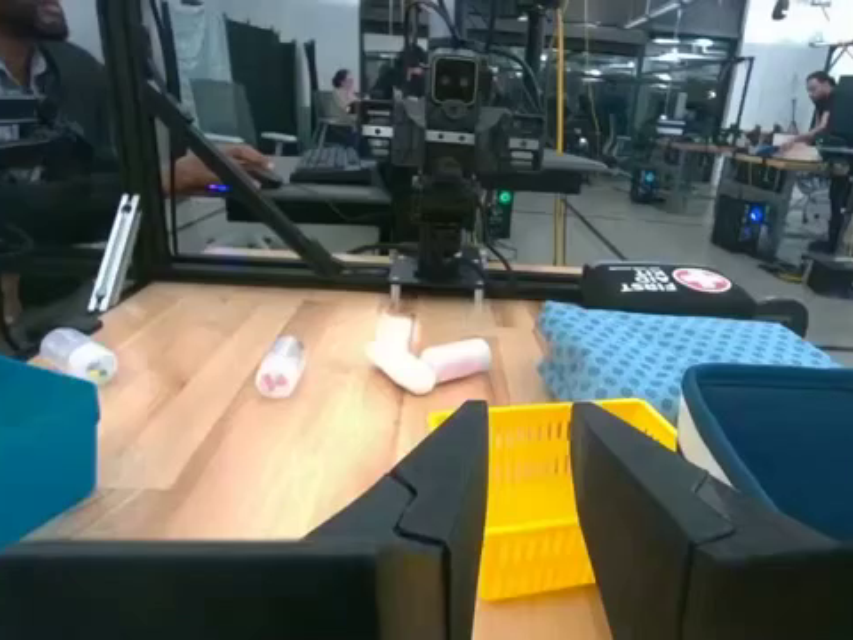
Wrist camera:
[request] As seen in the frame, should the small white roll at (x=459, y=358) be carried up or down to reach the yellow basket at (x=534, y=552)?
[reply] Down
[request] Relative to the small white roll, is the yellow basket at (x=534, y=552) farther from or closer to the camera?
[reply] Closer
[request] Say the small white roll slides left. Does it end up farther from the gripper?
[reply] Yep
